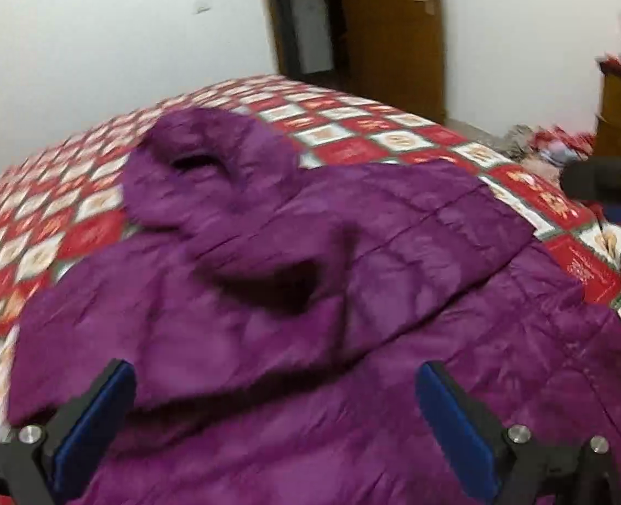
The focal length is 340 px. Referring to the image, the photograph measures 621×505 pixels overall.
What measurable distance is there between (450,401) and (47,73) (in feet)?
8.04

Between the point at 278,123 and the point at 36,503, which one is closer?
the point at 36,503

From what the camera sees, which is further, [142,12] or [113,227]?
[142,12]

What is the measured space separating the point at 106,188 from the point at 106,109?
5.778 feet

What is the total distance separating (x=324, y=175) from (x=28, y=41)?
2288 mm

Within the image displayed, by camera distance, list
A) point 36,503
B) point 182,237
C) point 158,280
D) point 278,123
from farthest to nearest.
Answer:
point 278,123 > point 182,237 > point 158,280 > point 36,503

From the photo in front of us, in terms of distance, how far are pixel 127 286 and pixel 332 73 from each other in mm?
4468

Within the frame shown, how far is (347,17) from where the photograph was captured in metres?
2.46

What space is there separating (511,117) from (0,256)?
2421mm

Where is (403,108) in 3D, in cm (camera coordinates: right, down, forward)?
(78.4, -117.3, 251.7)

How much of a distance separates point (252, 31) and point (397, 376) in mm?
2479

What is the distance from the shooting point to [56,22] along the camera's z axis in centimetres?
127.5

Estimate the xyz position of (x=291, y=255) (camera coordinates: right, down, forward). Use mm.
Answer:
(-15, 2, 260)

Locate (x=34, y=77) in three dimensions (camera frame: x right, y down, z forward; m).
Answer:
(-1.693, -1.156, 1.371)

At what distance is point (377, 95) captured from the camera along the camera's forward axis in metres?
2.70

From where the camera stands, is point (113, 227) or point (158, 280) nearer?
point (158, 280)

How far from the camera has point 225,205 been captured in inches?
15.05

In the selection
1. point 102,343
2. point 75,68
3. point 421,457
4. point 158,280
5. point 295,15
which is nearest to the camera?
point 421,457

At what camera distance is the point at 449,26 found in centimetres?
179.7

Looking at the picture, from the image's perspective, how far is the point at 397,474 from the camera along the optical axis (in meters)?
0.15

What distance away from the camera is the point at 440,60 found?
1.96 meters

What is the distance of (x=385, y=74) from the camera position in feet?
8.17

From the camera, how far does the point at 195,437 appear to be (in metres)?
0.18
